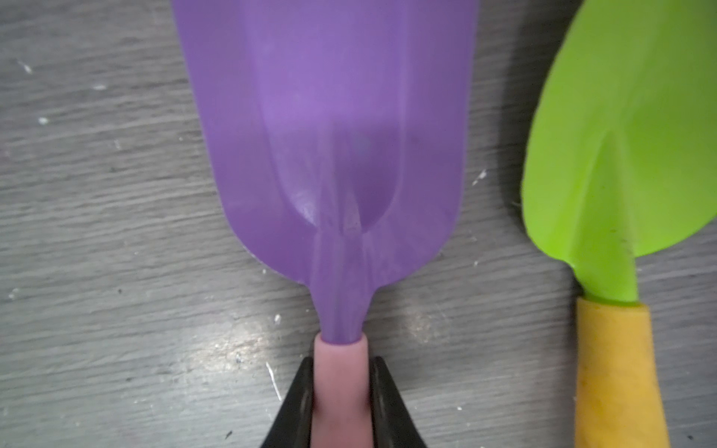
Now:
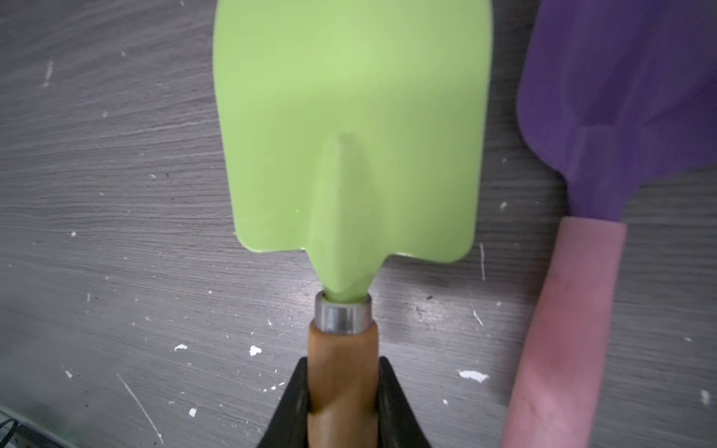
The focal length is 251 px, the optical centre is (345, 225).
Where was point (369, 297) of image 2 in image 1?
moved
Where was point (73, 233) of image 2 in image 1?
out of view
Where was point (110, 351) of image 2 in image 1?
out of view
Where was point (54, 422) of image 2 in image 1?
out of view
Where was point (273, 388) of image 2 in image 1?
out of view
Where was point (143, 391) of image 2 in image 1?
out of view
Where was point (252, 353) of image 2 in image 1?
out of view
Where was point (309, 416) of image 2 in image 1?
moved
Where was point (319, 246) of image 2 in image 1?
moved
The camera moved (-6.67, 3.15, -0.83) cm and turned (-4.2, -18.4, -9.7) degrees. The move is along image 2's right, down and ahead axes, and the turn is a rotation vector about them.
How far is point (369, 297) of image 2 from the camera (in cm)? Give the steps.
Same point in image 1: it moved, so can't triangulate
Depth ≈ 7.9 cm
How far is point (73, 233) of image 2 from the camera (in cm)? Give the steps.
Same point in image 1: out of view, so can't triangulate
Depth ≈ 21.8 cm
